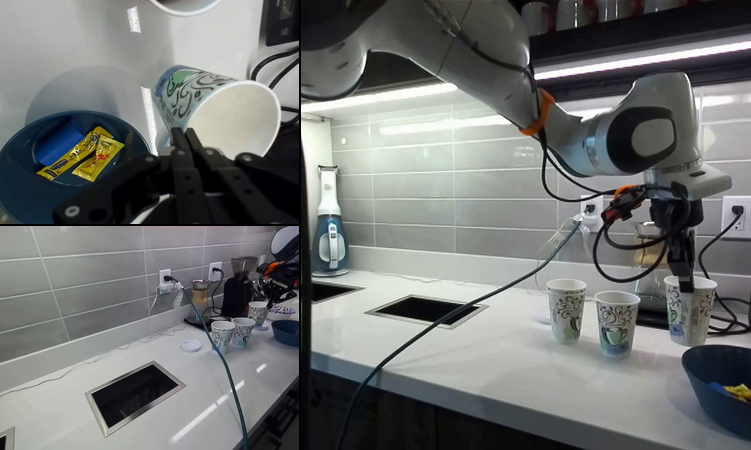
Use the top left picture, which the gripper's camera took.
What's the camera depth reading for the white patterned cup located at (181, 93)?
18.4 cm
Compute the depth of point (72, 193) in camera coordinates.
32.3 cm
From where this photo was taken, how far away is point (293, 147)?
39.7 cm
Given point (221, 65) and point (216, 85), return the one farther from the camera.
point (221, 65)
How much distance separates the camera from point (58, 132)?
27.1 cm
